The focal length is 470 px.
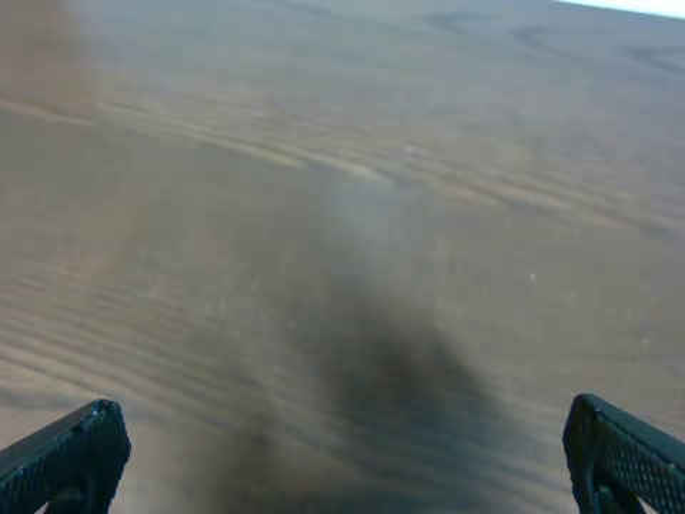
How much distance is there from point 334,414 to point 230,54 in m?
0.326

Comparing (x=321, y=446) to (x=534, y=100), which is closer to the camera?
(x=321, y=446)

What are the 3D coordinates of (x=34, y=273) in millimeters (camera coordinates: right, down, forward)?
(-169, 9, 250)

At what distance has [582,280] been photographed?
10.62 inches

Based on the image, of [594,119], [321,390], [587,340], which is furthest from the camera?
[594,119]

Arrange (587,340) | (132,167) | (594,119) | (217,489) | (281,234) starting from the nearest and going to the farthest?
(217,489)
(587,340)
(281,234)
(132,167)
(594,119)

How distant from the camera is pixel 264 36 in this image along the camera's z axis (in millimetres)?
425

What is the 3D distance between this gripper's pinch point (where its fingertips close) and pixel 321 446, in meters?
0.120

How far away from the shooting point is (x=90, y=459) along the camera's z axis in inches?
3.39

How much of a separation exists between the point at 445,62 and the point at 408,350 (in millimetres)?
291

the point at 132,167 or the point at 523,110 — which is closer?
the point at 132,167

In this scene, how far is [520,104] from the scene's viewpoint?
0.379 meters

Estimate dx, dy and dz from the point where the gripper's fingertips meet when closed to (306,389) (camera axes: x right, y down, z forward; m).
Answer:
(-0.015, 0.029, 0.124)

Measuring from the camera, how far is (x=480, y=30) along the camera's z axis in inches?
17.93

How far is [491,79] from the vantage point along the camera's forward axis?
40.0 centimetres

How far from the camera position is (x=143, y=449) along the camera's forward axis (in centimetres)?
19.8

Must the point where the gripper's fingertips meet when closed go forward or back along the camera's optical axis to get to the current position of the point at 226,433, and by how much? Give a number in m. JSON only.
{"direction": "forward", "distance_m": 0.110}

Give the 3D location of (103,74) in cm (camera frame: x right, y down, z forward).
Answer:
(-19.5, -14.8, 37.2)

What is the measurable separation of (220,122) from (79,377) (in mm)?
204

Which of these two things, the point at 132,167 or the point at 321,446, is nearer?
the point at 321,446

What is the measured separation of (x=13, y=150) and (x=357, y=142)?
0.778 ft

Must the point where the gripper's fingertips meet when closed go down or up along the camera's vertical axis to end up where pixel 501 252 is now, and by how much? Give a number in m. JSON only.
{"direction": "up", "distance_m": 0.037}

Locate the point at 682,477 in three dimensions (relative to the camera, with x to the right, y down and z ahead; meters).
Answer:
(0.046, 0.030, 0.063)

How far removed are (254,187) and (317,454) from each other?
6.73 inches

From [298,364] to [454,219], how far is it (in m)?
0.137

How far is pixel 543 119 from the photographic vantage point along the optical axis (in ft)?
1.208

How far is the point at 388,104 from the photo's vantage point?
1.205ft
